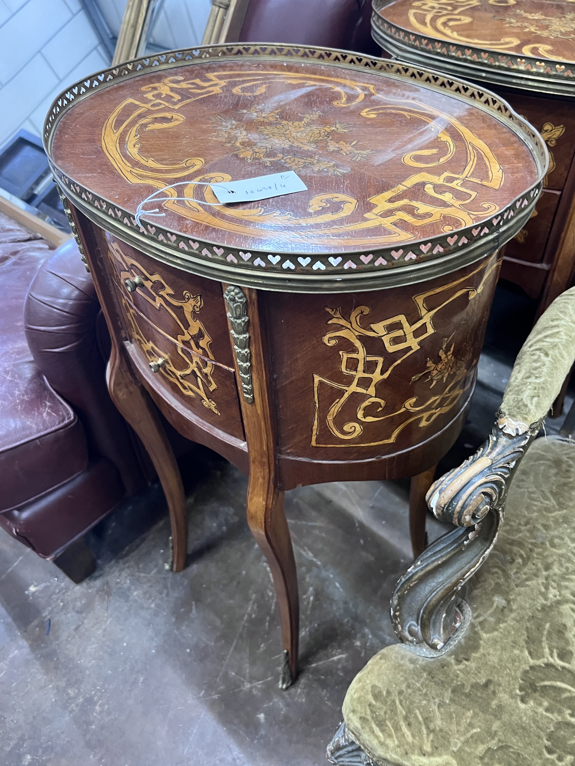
the paper price tag longest dimension = 92 millimeters.
larger camera distance the cabriole leg at pixel (263, 465) or the leather sofa arm at pixel (77, 354) = The leather sofa arm.
camera depth of the paper price tag = 689 millimeters.
